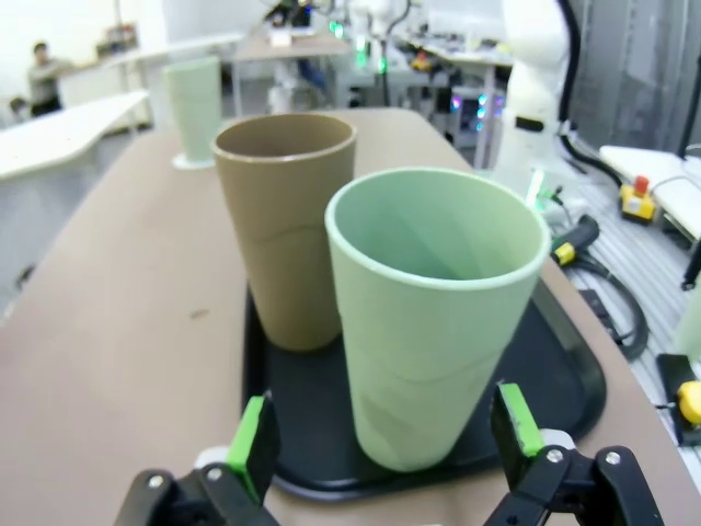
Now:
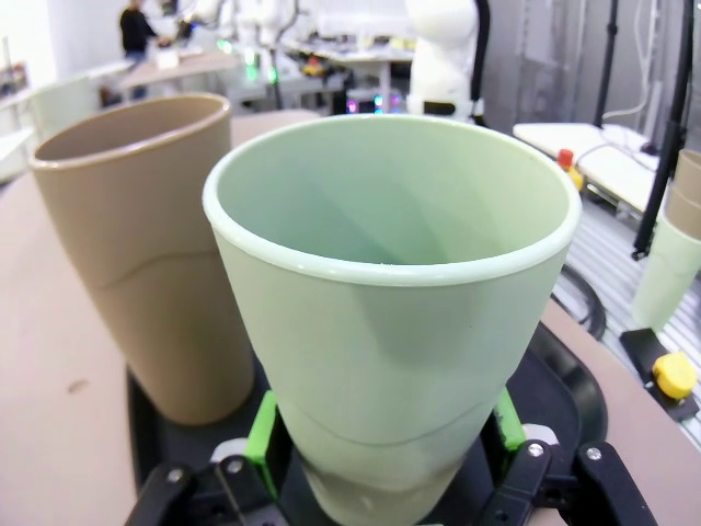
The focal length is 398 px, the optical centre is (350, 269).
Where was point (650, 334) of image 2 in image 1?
[684, 361]
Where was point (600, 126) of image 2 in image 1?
[684, 157]
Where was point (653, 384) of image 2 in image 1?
[675, 405]
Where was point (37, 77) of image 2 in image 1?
[148, 39]
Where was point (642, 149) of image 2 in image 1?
out of view
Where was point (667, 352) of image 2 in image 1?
[694, 379]
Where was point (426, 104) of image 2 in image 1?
[518, 119]
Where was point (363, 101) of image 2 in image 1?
[467, 98]
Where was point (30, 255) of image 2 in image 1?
[157, 208]
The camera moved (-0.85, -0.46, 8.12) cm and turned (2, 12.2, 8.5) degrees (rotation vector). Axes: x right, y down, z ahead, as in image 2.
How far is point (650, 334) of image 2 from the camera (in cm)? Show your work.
Same point in image 1: (684, 361)
Lens distortion: too large to triangulate
Depth by eye ≈ 42.7 cm
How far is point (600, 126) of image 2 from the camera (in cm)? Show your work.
Same point in image 1: (684, 157)
Lens distortion: too large to triangulate
Depth by eye ≈ 102.8 cm
